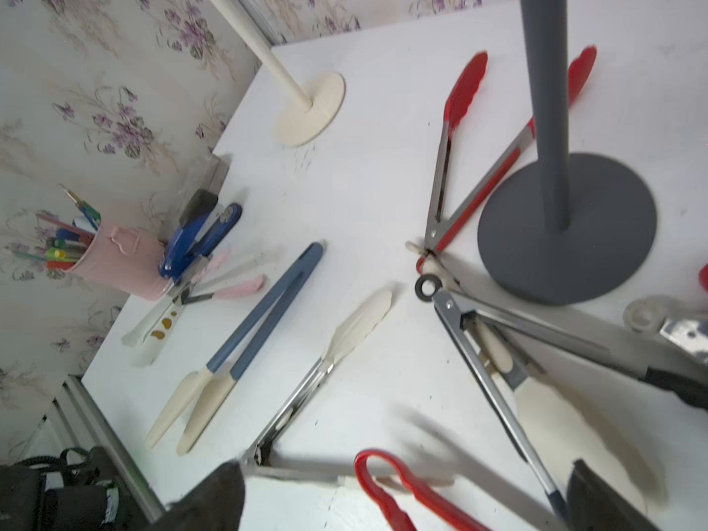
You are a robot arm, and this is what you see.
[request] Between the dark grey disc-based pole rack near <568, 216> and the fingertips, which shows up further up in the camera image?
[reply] the dark grey disc-based pole rack near <568, 216>
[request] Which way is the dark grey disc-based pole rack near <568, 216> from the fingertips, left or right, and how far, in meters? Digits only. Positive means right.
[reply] 0.138
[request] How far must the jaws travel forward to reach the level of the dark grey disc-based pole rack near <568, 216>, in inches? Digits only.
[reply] 8.3
